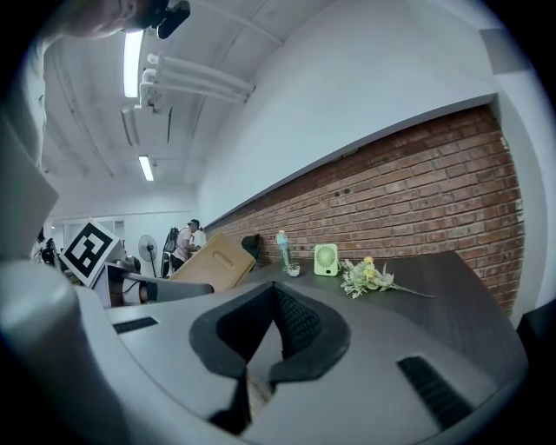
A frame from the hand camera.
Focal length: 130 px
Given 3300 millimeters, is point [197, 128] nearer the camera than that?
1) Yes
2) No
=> 1)
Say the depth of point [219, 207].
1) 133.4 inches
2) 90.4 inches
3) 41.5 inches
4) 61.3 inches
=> 2)
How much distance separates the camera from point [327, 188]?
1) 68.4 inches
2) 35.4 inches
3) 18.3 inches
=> 2)
